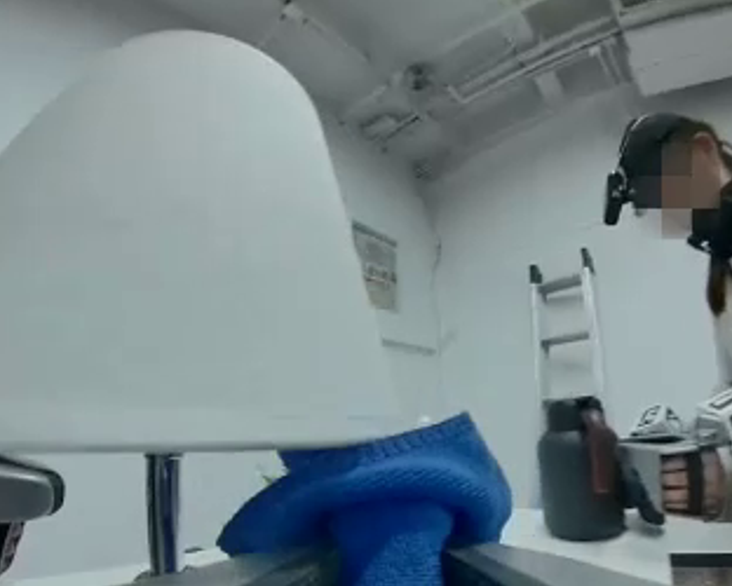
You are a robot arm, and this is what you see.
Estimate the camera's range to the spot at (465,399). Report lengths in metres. about 2.466 metres
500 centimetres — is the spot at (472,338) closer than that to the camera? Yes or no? yes
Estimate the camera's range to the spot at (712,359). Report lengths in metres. about 1.424 metres
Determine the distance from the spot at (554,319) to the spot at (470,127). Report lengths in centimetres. about 176.6 centimetres
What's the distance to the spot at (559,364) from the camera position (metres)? about 2.054 metres
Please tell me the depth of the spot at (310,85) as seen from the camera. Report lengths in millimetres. about 2424 millimetres
